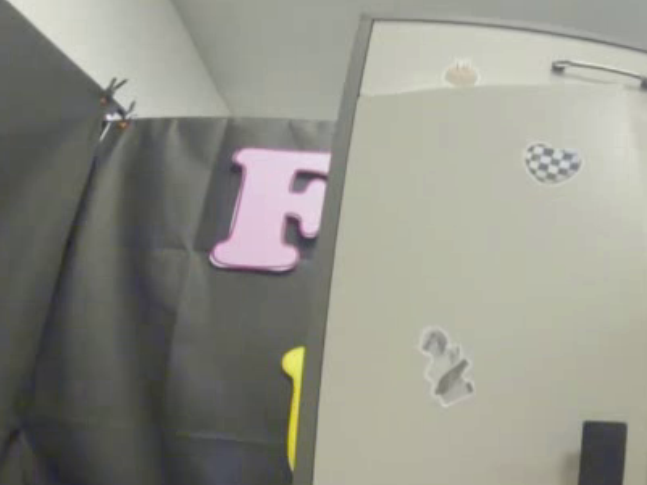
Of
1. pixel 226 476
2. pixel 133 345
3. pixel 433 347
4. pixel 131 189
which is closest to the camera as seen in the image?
pixel 433 347

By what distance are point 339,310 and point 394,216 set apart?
9.4 centimetres

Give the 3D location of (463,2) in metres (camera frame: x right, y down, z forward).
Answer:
(0.540, -1.244, 1.998)

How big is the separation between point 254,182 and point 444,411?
947mm

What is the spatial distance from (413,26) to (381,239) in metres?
0.366

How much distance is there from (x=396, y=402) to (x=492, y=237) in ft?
0.503

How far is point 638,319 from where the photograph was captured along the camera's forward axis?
0.301 m

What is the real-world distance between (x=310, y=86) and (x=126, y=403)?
2.171m

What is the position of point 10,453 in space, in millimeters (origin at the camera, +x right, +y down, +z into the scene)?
(-632, 405, 796)

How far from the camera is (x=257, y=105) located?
2.809m

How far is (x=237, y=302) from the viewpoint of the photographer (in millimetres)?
1047

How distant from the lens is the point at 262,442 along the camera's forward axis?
0.900m

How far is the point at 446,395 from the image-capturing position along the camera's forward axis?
32.4cm

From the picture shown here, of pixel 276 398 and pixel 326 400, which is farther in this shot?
pixel 276 398

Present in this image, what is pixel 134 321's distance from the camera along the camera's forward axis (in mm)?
1008

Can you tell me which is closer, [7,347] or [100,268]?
[7,347]

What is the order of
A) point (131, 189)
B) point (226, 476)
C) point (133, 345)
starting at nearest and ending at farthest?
point (226, 476) < point (133, 345) < point (131, 189)

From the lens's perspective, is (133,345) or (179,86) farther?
(179,86)

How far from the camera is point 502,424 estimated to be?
0.302m

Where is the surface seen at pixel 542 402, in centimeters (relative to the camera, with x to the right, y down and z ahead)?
(14.4, 11.4, 29.9)

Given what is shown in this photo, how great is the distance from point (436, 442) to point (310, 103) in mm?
2666

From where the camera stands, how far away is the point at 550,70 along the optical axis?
517mm

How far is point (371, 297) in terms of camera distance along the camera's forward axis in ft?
1.241
